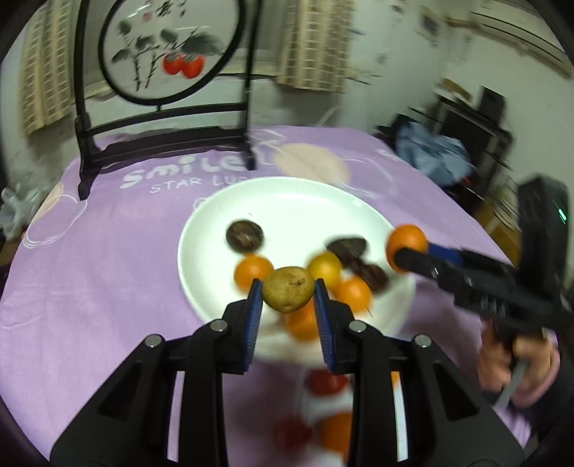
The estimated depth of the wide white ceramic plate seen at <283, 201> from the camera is 0.311 metres.
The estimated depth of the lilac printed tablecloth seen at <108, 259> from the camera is 0.198 metres.
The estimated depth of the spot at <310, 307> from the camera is 0.162 metres.
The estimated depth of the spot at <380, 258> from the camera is 0.257 metres.
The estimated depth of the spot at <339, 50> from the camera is 0.732 metres.
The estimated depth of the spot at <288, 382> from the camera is 0.150 metres.
